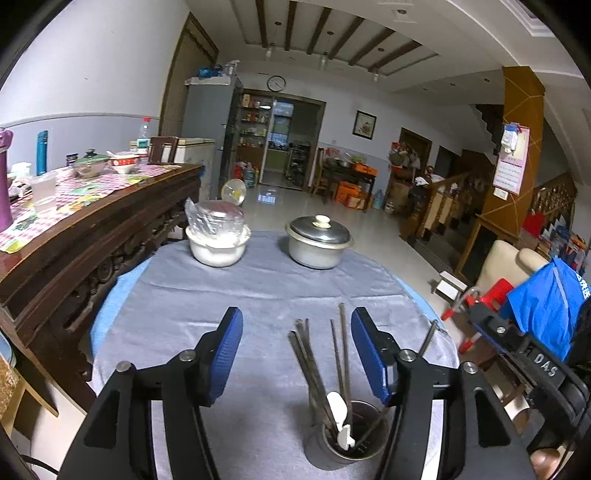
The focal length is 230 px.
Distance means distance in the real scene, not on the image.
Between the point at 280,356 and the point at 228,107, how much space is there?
115.53 inches

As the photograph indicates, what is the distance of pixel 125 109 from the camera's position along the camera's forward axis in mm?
1191

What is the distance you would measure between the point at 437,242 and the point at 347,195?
2.074 metres

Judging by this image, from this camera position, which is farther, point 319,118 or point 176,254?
point 319,118

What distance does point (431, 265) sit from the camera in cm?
253.3

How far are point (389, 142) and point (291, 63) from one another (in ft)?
8.916

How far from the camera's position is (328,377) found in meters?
0.356

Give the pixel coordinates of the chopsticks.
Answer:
(314, 365)

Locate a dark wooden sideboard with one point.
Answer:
[92, 228]

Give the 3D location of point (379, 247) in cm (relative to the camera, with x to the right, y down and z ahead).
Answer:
(104.7, -7.9, 269.6)

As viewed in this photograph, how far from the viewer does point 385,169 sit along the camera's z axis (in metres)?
4.572

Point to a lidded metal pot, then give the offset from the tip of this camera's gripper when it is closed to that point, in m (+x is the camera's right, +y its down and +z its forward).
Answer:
[318, 242], offset (0.065, -0.067, 0.503)

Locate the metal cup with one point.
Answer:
(326, 453)

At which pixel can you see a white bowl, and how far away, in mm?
[218,245], 538 mm

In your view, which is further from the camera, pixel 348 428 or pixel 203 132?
pixel 203 132

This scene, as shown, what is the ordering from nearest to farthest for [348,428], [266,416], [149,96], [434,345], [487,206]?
[348,428], [266,416], [434,345], [149,96], [487,206]

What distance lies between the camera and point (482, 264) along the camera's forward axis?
174.7cm

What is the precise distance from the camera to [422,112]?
12.830 feet

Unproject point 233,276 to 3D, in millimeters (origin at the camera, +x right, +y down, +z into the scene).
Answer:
(-159, 59, 576)

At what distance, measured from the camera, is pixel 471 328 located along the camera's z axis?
1.447m

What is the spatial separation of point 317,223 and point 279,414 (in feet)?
1.764

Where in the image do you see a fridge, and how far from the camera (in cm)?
(211,122), 240.6 cm

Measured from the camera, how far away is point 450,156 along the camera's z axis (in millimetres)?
4443
